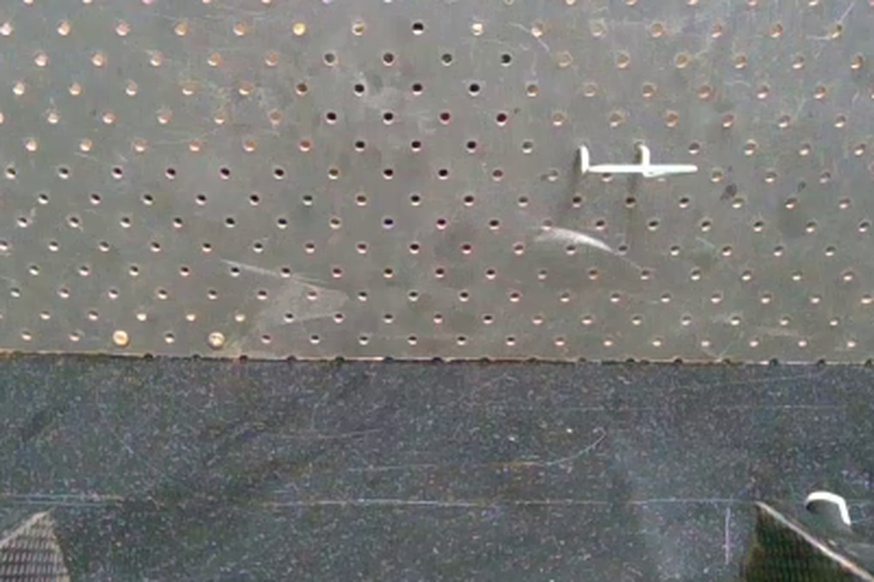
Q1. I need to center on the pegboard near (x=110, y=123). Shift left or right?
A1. left

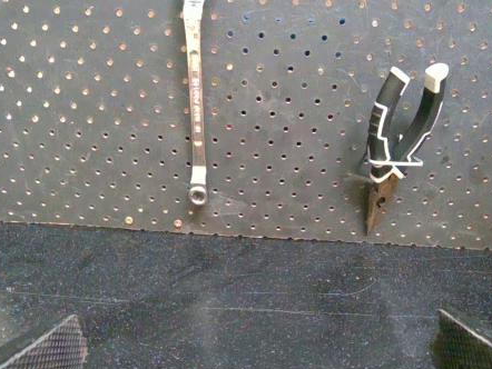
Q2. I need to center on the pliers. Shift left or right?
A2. right

